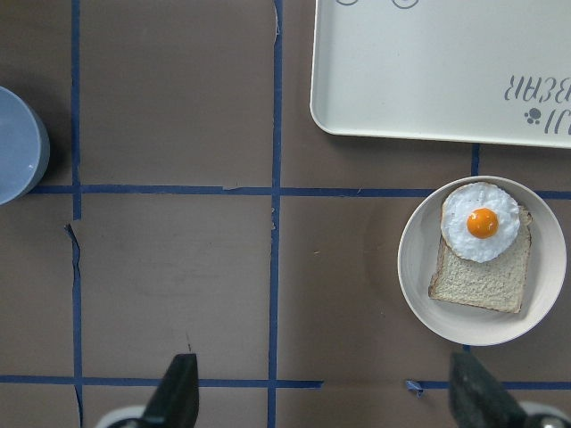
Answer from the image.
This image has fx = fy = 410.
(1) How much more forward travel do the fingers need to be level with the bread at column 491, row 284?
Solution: about 0.327 m
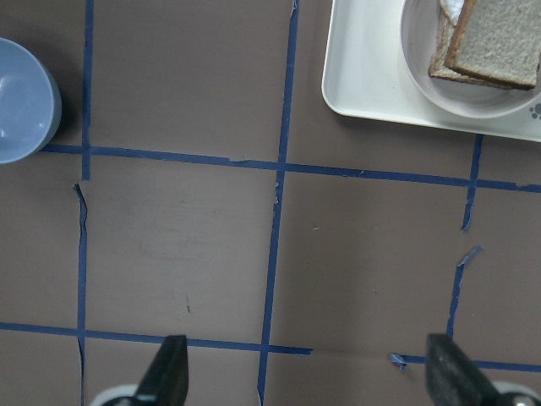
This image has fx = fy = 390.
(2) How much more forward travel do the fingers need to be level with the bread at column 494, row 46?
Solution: about 0.301 m
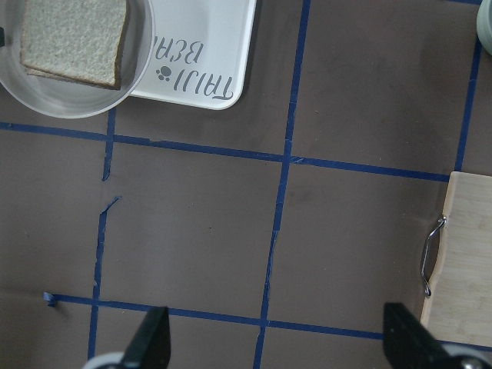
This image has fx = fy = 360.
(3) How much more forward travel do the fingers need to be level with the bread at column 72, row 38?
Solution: about 0.240 m
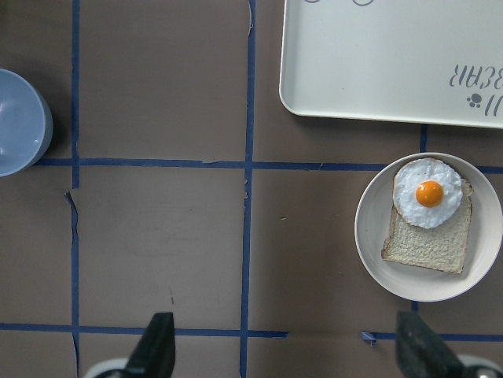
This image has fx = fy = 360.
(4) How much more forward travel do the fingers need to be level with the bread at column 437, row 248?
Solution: about 0.329 m
